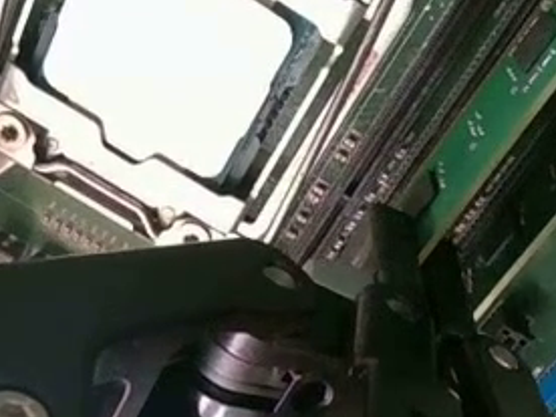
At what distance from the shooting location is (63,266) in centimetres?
9.8

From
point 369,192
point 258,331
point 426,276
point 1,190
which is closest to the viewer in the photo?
point 258,331

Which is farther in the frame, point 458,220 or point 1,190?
point 1,190

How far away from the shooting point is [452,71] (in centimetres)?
16.2

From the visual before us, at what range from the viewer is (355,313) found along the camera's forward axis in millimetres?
127

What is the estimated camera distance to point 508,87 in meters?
0.153

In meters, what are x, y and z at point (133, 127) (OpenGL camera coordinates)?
(-0.030, 0.017, -0.176)

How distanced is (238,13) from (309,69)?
0.017 m

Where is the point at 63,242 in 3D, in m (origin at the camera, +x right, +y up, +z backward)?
(-0.052, -0.009, -0.198)

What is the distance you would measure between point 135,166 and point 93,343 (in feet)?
0.310

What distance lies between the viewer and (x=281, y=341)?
11.4 cm

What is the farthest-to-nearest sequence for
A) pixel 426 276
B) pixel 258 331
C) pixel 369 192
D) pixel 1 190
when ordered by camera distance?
pixel 1 190
pixel 369 192
pixel 426 276
pixel 258 331

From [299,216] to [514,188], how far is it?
0.048 m

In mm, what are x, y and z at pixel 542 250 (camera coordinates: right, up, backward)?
(59, -9, -174)

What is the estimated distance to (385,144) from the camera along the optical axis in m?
0.170

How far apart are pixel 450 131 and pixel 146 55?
0.210ft

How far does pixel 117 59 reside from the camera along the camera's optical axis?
0.559 feet

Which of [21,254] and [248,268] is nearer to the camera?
[248,268]

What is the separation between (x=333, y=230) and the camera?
180mm

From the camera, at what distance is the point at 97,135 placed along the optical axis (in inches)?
7.03

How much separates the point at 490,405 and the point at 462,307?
0.099 feet

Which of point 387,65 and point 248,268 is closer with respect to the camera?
point 248,268

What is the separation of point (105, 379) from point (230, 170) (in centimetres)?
8.7
